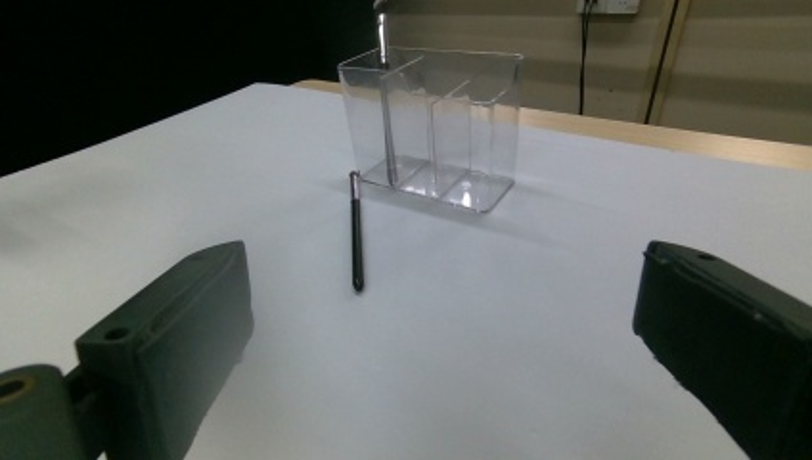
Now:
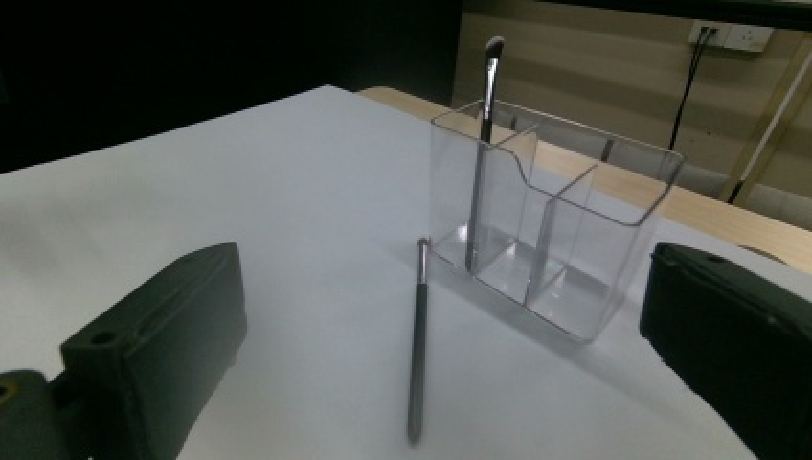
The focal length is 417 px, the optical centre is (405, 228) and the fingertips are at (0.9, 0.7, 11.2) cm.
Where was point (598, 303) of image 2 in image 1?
[493, 188]
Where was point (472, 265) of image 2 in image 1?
[393, 177]
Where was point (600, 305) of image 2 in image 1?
[494, 188]
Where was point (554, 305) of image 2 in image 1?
[461, 195]
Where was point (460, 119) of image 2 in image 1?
[362, 63]
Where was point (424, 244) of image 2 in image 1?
[354, 175]
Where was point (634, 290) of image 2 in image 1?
[523, 178]
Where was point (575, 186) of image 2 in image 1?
[456, 95]
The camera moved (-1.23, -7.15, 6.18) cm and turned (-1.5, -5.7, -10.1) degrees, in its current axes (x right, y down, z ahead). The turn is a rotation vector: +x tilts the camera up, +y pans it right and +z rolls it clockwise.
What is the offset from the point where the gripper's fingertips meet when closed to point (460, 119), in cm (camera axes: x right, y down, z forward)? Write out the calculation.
In image 1: (362, 63)
Lens distortion: small
Corrected for the turn = (362, 63) rotated by (1.5, 5.7, 10.1) degrees = (434, 49)
Shift in y = 49 − 119 = -70 px
Pixels from centre = 49 − 228 = -179 px
Depth = (focal length × move down − pixels from centre × move ahead) ÷ shift = (417 × (-7.15) − (-179) × 6.18) ÷ (-70) = (-2981.55 − (-1106.22)) ÷ (-70) = -1875.33 ÷ (-70) = 26.8 cm
Right of the camera = (x − centre x) × depth ÷ focal length = (460 − 405) × 26.8 ÷ 417 = 3.5 cm
Down from the camera = (y − centre y) × depth ÷ focal length = (119 − 228) × 26.8 ÷ 417 = -7.0 cm
Offset = (right, down, depth) − fingertips = (3.5, -7.0, 26.8) − (0.9, 0.7, 11.2) = (2.6, -7.7, 15.6) cm
Between the fingers? no
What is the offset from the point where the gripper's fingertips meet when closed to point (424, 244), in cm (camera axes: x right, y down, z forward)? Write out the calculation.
In image 1: (354, 175)
Lens distortion: small
Corrected for the turn = (354, 175) rotated by (1.5, 5.7, 10.1) degrees = (406, 160)
Shift in y = 160 − 244 = -84 px
Pixels from centre = 160 − 228 = -68 px
Depth = (focal length × move down − pixels from centre × move ahead) ÷ shift = (417 × (-7.15) − (-68) × 6.18) ÷ (-84) = (-2981.55 − (-420.24)) ÷ (-84) = -2561.31 ÷ (-84) = 30.5 cm
Right of the camera = (x − centre x) × depth ÷ focal length = (424 − 405) × 30.5 ÷ 417 = 1.4 cm
Down from the camera = (y − centre y) × depth ÷ focal length = (244 − 228) × 30.5 ÷ 417 = 1.2 cm
Offset = (right, down, depth) − fingertips = (1.4, 1.2, 30.5) − (0.9, 0.7, 11.2) = (0.5, 0.5, 19.3) cm
Between the fingers? no
